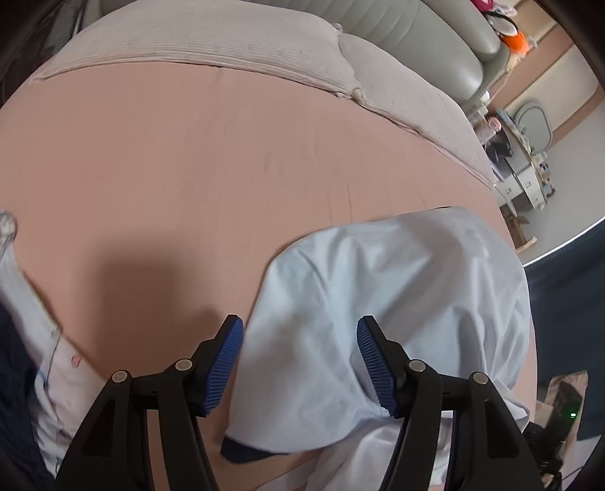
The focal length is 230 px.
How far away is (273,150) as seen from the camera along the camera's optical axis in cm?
22.5

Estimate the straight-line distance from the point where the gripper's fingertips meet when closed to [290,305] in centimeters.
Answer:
2.9

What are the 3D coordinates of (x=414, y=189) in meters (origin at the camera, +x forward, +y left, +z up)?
(0.315, -0.179, 0.105)

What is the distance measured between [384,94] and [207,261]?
0.466 metres

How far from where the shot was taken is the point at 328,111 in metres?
0.305

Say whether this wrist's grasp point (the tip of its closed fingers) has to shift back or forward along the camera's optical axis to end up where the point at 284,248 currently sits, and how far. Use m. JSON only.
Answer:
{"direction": "forward", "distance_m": 0.056}

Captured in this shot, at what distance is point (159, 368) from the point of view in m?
0.117

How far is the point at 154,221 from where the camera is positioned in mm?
150

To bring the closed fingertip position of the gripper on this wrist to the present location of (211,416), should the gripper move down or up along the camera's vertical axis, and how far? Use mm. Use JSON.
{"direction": "down", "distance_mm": 69}

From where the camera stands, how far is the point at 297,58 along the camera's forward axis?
283 mm

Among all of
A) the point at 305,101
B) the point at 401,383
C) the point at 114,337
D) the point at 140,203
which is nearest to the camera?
the point at 401,383

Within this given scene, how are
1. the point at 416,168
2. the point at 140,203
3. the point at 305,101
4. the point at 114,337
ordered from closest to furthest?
the point at 114,337
the point at 140,203
the point at 305,101
the point at 416,168

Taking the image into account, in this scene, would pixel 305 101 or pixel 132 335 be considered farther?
pixel 305 101

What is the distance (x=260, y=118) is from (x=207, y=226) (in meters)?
0.161

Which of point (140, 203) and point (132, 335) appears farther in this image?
point (140, 203)

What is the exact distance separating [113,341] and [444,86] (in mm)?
1130

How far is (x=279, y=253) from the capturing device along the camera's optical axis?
18.3cm

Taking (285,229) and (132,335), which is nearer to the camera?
(132,335)

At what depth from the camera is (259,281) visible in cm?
16.8

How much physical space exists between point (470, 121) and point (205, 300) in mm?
1254

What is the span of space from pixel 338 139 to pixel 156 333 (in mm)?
299

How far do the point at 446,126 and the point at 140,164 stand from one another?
2.278 feet

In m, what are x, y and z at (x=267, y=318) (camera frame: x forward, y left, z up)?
(0.154, 0.021, -0.041)

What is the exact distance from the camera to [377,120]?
14.45 inches

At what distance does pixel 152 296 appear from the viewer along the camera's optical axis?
0.434 ft

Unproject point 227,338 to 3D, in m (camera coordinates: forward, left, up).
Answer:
(0.089, 0.029, -0.033)

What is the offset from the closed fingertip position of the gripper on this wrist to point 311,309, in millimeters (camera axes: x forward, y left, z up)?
(27, -9, -1)
